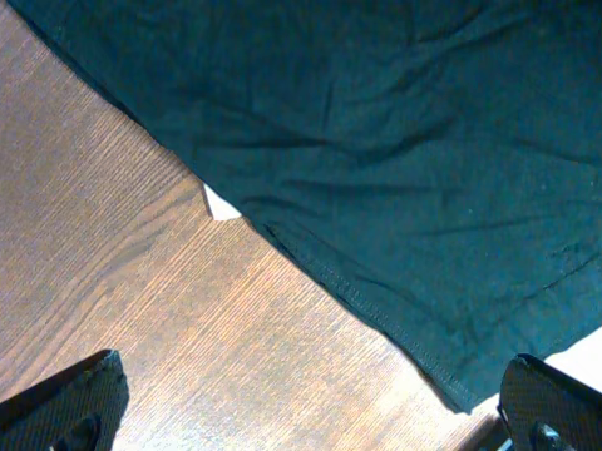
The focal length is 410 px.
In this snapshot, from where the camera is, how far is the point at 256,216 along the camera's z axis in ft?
0.98

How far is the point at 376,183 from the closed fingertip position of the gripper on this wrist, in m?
0.22

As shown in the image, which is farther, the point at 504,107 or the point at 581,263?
the point at 581,263

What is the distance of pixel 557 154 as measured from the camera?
1.005ft

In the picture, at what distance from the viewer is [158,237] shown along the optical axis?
0.31 metres

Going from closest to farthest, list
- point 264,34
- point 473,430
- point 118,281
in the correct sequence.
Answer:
point 264,34
point 118,281
point 473,430

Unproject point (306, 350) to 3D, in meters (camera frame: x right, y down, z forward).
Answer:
(0.005, 0.101, 0.328)

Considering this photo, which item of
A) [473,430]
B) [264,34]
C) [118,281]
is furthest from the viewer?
[473,430]

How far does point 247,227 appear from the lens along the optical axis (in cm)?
31.0

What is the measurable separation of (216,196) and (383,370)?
0.20 meters

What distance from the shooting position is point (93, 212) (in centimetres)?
30.2

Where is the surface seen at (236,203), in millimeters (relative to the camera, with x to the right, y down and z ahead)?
(-46, -16, 297)

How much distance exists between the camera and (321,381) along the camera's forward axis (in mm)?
333

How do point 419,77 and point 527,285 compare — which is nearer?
point 419,77

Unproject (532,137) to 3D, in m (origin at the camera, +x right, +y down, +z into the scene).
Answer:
(0.177, -0.068, 0.303)

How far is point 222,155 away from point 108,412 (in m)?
0.22

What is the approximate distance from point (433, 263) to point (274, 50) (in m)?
0.20

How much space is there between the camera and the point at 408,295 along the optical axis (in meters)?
0.32

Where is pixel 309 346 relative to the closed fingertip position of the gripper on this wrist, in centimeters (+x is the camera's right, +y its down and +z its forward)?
(0.4, 6.3, 23.3)

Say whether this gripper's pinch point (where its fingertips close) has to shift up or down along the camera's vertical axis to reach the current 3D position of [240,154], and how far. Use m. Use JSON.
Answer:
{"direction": "up", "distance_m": 0.085}

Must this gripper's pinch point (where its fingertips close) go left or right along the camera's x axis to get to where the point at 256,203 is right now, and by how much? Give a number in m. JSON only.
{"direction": "left", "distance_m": 0.035}

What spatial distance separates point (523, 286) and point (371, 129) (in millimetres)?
177

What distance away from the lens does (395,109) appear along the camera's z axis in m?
0.30

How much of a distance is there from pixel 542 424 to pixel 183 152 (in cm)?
26.4

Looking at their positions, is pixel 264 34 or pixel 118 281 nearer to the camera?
pixel 264 34

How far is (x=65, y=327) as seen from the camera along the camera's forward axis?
314mm

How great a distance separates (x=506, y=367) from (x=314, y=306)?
16.8 cm
